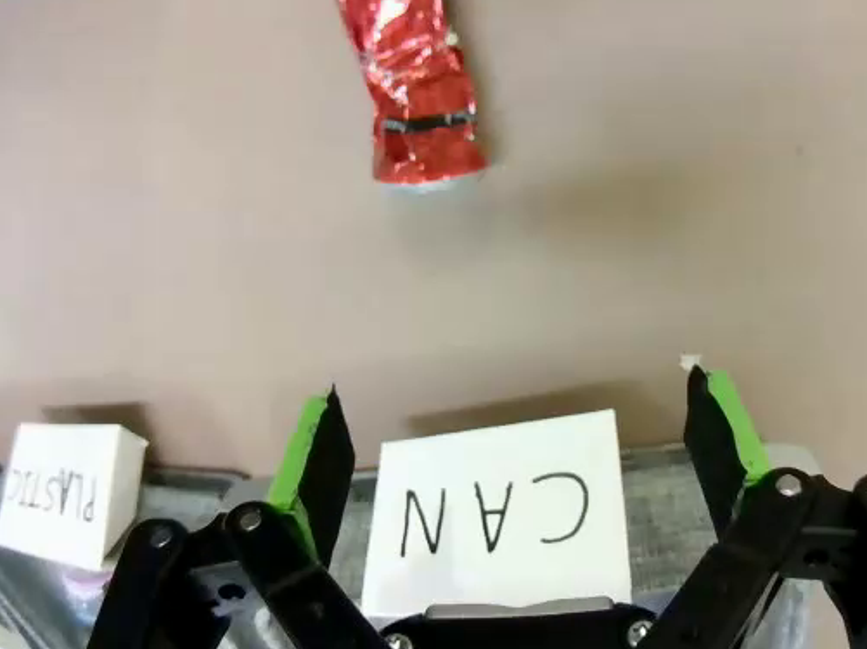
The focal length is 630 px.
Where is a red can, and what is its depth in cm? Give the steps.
Location: (407, 32)
Endpoints: (353, 46), (450, 27)
Apparent span = √((450 − 353)² + (46 − 27)²) = 99 px
Physical span ≈ 3.9 cm
Distance = focal length × physical span / apparent span = 630 × 3.9 / 99 = 24.8 cm
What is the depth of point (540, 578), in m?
0.25
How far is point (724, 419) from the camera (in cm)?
11.4
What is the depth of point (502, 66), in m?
0.27
